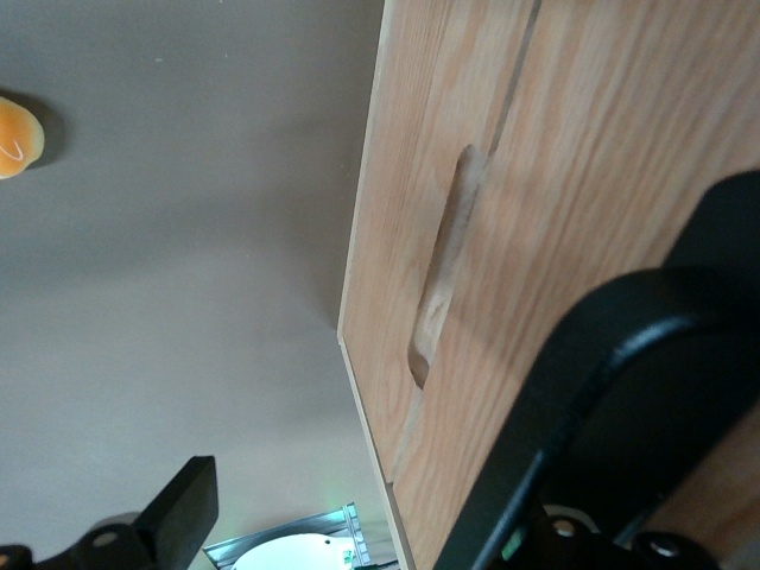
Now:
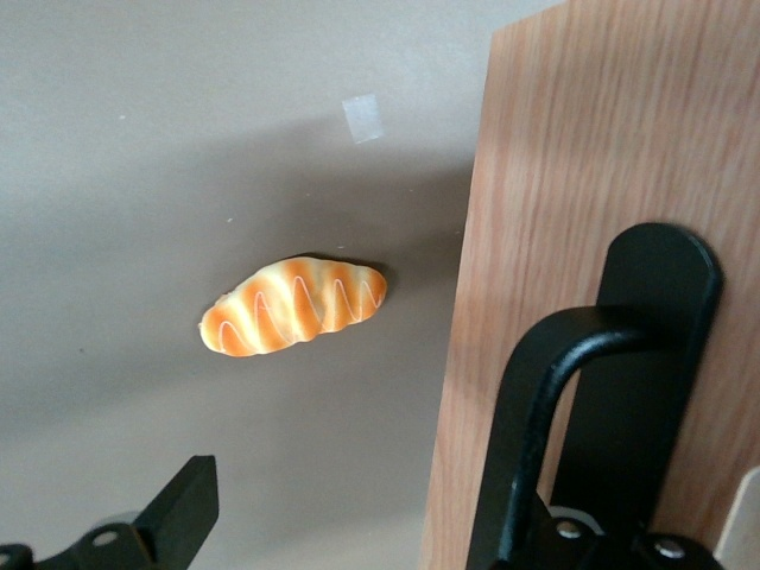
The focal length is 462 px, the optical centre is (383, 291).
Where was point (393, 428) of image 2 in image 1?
[131, 310]
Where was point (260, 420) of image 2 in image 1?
out of view
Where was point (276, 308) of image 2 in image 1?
out of view
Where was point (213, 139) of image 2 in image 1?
out of view
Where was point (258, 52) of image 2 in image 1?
out of view
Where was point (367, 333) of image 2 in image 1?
[53, 195]
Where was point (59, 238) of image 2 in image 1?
out of view
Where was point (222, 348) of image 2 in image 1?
out of view
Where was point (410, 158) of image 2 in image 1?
out of view
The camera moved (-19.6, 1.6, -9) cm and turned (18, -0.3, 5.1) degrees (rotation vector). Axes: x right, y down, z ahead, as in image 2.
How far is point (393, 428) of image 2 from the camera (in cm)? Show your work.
Same point in image 1: (131, 310)
Lens distortion: small
With the camera's turn undone = (131, 310) rotated by (-18, 0.3, -5.1) degrees = (125, 487)
Disparity in x = 125 − 393 = -268 px
Pixels from centre = 125 − 383 = -258 px
Depth = (focal length × move right − pixels from centre × move ahead) ÷ disparity = (462 × (-19.6) − (-258) × (-9)) ÷ (-268) = (-9055.2 − 2322) ÷ (-268) = -11377.2 ÷ (-268) = 42.5 cm
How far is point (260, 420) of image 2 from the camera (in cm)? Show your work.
Same point in image 1: out of view, so can't triangulate
Depth by eye ≈ 37.9 cm
